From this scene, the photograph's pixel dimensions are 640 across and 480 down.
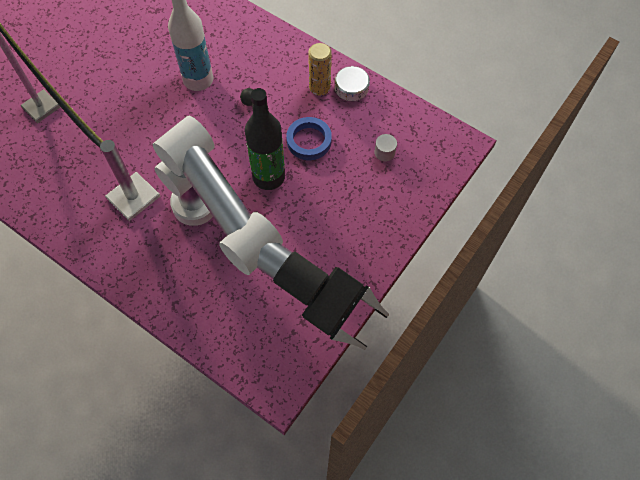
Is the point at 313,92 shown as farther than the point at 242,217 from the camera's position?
Yes

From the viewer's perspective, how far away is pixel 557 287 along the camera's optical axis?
7.463ft

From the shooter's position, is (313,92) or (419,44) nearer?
(313,92)

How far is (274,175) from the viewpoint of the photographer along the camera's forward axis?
1.49 m

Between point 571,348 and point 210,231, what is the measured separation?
4.303 feet

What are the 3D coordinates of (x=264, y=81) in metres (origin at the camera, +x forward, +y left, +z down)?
(1.678, 0.138, -0.394)

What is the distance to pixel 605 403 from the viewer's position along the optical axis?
2.11 meters

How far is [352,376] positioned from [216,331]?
2.766ft

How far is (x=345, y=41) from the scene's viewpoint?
2.73 metres

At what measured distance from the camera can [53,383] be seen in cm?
212.8

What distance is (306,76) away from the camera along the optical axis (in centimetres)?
168.5

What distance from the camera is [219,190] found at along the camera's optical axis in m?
1.20

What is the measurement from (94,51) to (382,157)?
788 mm

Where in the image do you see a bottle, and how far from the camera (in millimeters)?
(264,144), 1376 millimeters

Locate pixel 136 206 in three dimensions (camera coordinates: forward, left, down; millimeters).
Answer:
(1508, 409, -75)

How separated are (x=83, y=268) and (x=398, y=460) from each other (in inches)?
43.97

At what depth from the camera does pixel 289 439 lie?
205.7cm

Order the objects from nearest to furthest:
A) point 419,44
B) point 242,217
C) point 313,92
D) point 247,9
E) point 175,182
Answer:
point 242,217
point 175,182
point 313,92
point 247,9
point 419,44
